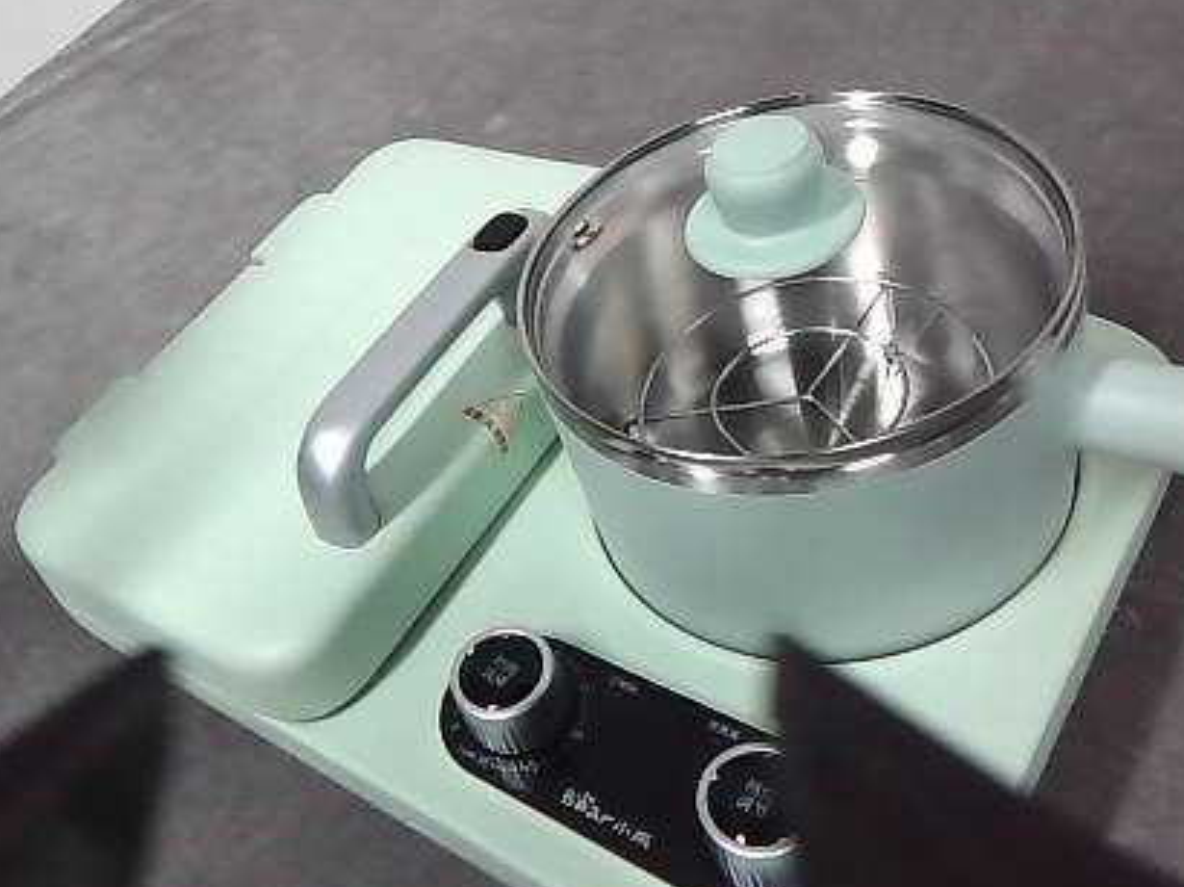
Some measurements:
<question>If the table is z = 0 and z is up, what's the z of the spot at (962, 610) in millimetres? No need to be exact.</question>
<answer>65 millimeters.</answer>
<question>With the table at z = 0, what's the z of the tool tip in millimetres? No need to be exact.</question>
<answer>294 millimeters.</answer>
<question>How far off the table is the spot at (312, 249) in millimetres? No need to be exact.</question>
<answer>91 millimeters.</answer>
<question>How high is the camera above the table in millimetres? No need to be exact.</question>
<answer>395 millimeters.</answer>
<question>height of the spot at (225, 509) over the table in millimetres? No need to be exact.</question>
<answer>90 millimeters.</answer>
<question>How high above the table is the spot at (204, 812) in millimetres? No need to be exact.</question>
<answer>0 millimeters.</answer>
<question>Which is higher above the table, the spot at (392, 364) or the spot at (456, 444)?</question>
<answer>The spot at (392, 364).</answer>
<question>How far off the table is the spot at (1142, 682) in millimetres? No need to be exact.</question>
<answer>0 millimeters.</answer>
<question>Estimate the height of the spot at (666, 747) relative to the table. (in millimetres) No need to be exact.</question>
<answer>57 millimeters.</answer>
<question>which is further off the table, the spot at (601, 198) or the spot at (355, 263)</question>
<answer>The spot at (601, 198).</answer>
